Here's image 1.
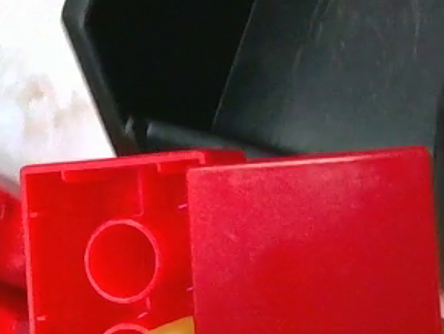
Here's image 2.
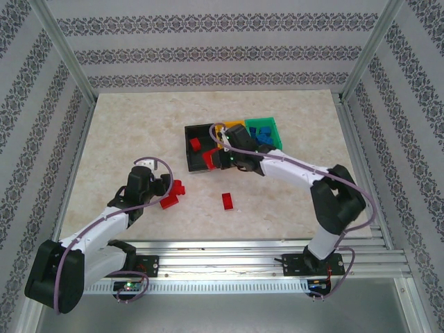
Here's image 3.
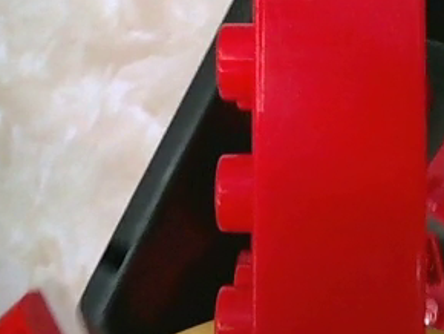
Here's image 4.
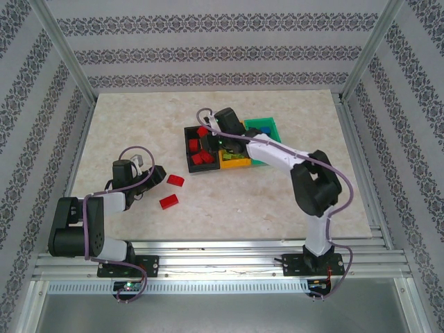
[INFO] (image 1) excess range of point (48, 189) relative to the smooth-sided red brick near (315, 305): 3 cm
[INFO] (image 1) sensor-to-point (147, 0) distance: 19 cm
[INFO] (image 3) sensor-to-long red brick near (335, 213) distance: 6 cm
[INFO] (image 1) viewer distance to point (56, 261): 10 cm
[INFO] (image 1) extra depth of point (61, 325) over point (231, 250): 3 cm
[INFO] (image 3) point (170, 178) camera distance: 17 cm
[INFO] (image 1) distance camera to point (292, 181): 7 cm
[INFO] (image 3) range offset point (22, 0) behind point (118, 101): 5 cm
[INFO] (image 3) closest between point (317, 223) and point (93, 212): point (317, 223)
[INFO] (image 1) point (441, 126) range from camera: 12 cm
